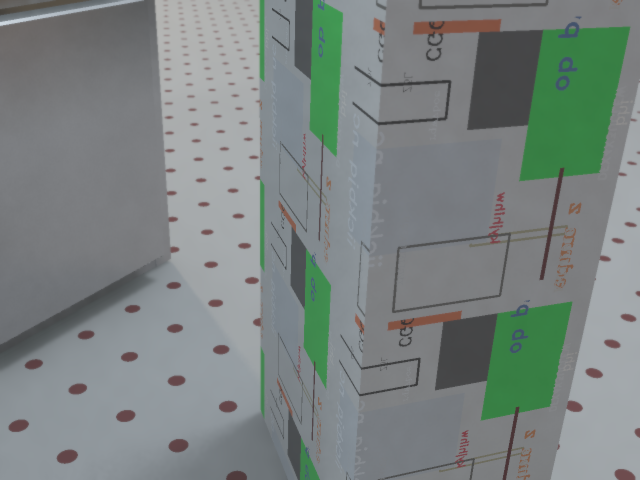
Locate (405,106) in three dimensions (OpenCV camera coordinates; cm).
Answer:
(1.7, -2.6, 15.1)

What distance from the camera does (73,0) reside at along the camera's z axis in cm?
35.6

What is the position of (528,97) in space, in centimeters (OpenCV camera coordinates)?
(4.3, -3.0, 15.9)

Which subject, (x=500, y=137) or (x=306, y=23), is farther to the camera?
(x=306, y=23)

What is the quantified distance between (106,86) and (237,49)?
1.781 feet

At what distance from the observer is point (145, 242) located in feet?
1.196

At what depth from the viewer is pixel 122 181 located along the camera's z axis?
1.117ft

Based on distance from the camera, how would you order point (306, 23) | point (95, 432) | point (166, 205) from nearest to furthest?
point (306, 23) < point (95, 432) < point (166, 205)

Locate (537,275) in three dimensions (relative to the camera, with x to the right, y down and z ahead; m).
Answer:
(0.052, 0.008, 0.181)

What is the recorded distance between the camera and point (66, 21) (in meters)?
0.292

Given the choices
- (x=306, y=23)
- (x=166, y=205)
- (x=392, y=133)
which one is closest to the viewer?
(x=392, y=133)

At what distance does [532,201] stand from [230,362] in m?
0.187

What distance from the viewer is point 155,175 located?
0.358 metres

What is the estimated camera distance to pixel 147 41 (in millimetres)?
331

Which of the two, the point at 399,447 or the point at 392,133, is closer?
the point at 392,133

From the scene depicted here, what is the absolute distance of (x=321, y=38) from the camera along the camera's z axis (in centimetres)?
17.7

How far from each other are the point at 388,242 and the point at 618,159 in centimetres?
5.7

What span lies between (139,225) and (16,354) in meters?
0.078

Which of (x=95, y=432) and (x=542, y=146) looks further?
(x=95, y=432)

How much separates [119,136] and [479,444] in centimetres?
20.8

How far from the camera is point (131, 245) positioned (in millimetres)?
357

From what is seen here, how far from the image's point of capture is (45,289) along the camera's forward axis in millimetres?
319

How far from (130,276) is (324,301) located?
0.205 m
